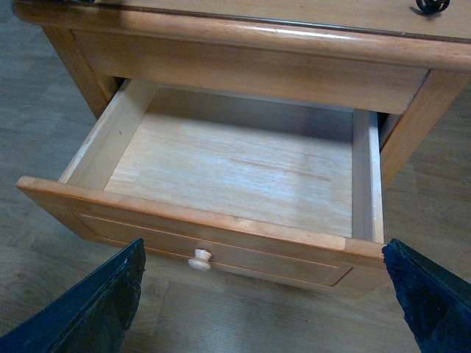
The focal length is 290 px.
I'm aiming for the small round knob: left or right from here? Return JSON.
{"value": "left"}
I'm aiming for the drawer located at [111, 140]: left or right from here? Return JSON.
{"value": "left"}
How far in front of the end effector tip, along its axis, is the drawer? Use m. Return JSON.
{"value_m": 0.290}
If I want the jaws centered on the small round knob vertically in the wrist view, how far up or down do I go? Use m. Return JSON. Use signs: + is up.
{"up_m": -0.153}
From where this photo was taken, how far away is the small round knob? Use m. Return JSON.
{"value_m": 0.303}
